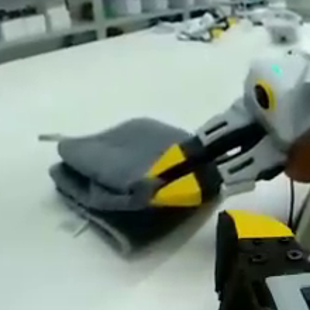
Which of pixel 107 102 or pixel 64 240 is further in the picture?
pixel 107 102

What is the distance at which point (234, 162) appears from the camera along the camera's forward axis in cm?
26.4

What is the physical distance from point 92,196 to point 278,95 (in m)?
0.21

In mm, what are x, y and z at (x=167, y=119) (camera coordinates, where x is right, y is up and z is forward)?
(24, 68, 585)

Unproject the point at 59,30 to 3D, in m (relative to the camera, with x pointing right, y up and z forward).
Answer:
(-0.950, 1.286, 2.775)

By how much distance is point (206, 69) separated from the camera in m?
0.88

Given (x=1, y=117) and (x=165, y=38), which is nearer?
(x=1, y=117)

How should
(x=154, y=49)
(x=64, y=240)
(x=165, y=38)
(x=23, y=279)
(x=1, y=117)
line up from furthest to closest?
(x=165, y=38) > (x=154, y=49) > (x=1, y=117) > (x=64, y=240) > (x=23, y=279)

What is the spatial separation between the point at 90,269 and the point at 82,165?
0.391ft

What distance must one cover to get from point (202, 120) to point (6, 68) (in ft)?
2.85

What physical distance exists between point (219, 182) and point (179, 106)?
0.40 m

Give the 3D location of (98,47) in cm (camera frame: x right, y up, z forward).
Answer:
(-25.1, 49.2, 128.7)

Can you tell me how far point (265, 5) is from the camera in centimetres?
207.0

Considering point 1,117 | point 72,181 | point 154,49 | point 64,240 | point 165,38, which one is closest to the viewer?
point 64,240

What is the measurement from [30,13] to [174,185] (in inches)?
138.25

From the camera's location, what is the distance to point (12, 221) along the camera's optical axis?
32.5 cm

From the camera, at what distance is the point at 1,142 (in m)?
0.50

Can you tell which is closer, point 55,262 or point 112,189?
point 55,262

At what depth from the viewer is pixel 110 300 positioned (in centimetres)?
24.7

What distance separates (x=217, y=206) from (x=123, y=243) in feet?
0.40

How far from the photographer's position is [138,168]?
33.7 centimetres

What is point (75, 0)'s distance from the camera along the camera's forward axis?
344.6 centimetres

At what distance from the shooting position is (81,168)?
0.33 meters
